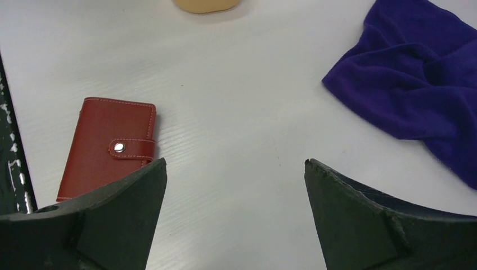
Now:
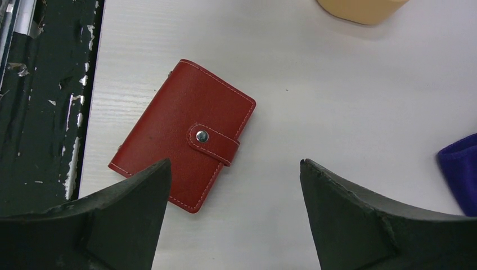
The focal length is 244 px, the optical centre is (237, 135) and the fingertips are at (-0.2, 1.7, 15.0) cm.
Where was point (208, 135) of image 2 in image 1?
[125, 144]
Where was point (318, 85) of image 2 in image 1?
[206, 71]
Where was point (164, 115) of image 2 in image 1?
[84, 144]
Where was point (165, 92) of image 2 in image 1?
[81, 128]
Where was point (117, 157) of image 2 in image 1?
[61, 191]
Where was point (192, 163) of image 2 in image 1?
[120, 170]
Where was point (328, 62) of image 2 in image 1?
[207, 50]
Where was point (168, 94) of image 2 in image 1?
[83, 128]
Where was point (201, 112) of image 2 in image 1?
[113, 131]
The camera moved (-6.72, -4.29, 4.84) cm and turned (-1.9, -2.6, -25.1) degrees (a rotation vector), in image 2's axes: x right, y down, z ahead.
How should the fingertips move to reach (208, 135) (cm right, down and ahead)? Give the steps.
Match in image 1: (125, 144)
Lens distortion: small
With the camera's turn undone = (125, 144) rotated by (1.9, 2.6, 25.1) degrees = (146, 91)
Parallax in x = 146 − 208 = -62 px
Pixels from centre = 146 − 237 = -91 px
Depth = (focal length × move right − pixels from centre × move ahead) ÷ parallax = (244 × (-6.72) − (-91) × 4.84) ÷ (-62) = (-1639.68 − (-440.44)) ÷ (-62) = -1199.24 ÷ (-62) = 19.3 cm
Right of the camera = (x − centre x) × depth ÷ focal length = (208 − 237) × 19.3 ÷ 244 = -2.3 cm
Down from the camera = (y − centre y) × depth ÷ focal length = (135 − 135) × 19.3 ÷ 244 = 0.0 cm
From the fingertips = (right, down, depth) − fingertips = (-2.3, 0.0, 19.3) − (-0.2, 1.7, 15.0) = (-2.1, -1.7, 4.3) cm
Is that point where the fingertips would close? no
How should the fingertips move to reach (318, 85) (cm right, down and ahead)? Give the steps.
Match in image 1: (206, 71)
Lens distortion: small
With the camera's turn undone = (206, 71) rotated by (1.9, 2.6, 25.1) degrees = (249, 58)
Parallax in x = 249 − 318 = -69 px
Pixels from centre = 249 − 237 = 12 px
Depth = (focal length × move right − pixels from centre × move ahead) ÷ parallax = (244 × (-6.72) − 12 × 4.84) ÷ (-69) = (-1639.68 − 58.08) ÷ (-69) = -1697.76 ÷ (-69) = 24.6 cm
Right of the camera = (x − centre x) × depth ÷ focal length = (318 − 237) × 24.6 ÷ 244 = 8.2 cm
Down from the camera = (y − centre y) × depth ÷ focal length = (85 − 135) × 24.6 ÷ 244 = -5.0 cm
From the fingertips = (right, down, depth) − fingertips = (8.2, -5.0, 24.6) − (-0.2, 1.7, 15.0) = (8.4, -6.7, 9.6) cm
Is that point where the fingertips would close? no
